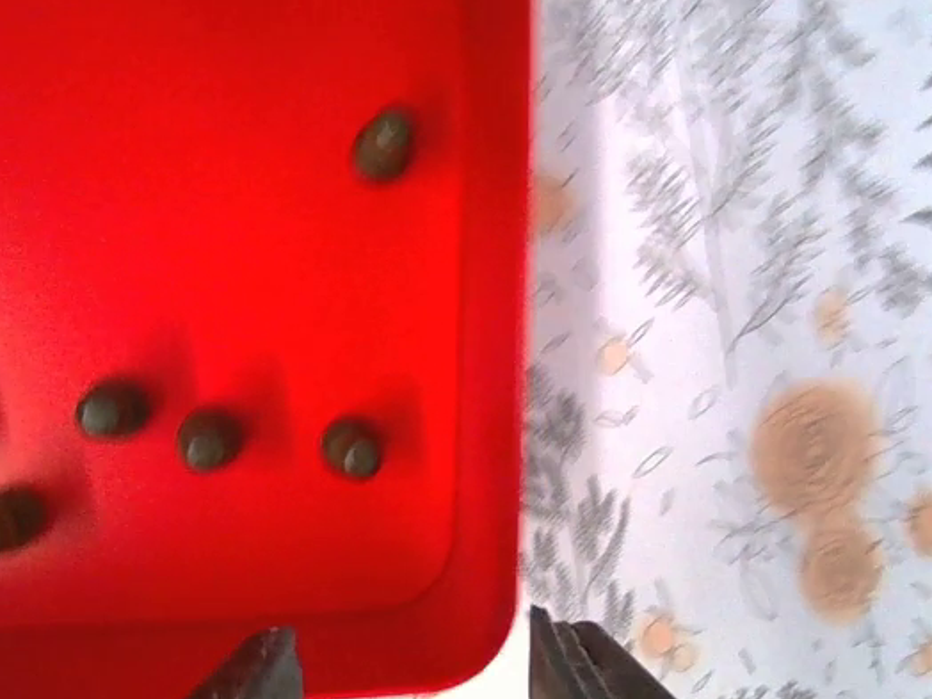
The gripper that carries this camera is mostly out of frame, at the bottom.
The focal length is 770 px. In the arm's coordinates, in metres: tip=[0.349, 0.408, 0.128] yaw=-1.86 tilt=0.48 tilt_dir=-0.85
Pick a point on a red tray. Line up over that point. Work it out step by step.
Red tray: at (16, 196)
Where the gripper would land: (324, 507)
Offset right in the image ≈ -0.074 m
Offset up in the image ≈ 0.081 m
Image right, in the arm's axes = (cos(yaw), sin(yaw)) = (cos(-1.86), sin(-1.86)) = (-0.285, -0.958)
Image up, in the arm's axes = (-sin(yaw), cos(yaw)) = (0.958, -0.285)
Move = offset right · image right + offset up · image up = -0.074 · (-0.285, -0.958) + 0.081 · (0.958, -0.285) = (0.099, 0.048) m
New position = tip + move = (0.349, 0.408) + (0.099, 0.048) = (0.448, 0.456) m
Length of the move = √(0.099² + 0.048²) = 0.110 m
Lined up before moving (within 0.02 m)? 0.110 ≥ 0.02, so no
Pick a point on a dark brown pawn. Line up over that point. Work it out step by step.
Dark brown pawn: at (6, 520)
Where the gripper would land: (324, 507)
Offset right in the image ≈ -0.078 m
Offset up in the image ≈ 0.002 m
Image right, in the arm's axes = (cos(yaw), sin(yaw)) = (cos(-1.86), sin(-1.86)) = (-0.285, -0.958)
Image up, in the arm's axes = (-sin(yaw), cos(yaw)) = (0.958, -0.285)
Move = offset right · image right + offset up · image up = -0.078 · (-0.285, -0.958) + 0.002 · (0.958, -0.285) = (0.024, 0.074) m
New position = tip + move = (0.349, 0.408) + (0.024, 0.074) = (0.373, 0.482) m
Length of the move = √(0.024² + 0.074²) = 0.078 m
Lined up before moving (within 0.02 m)? 0.078 ≥ 0.02, so no
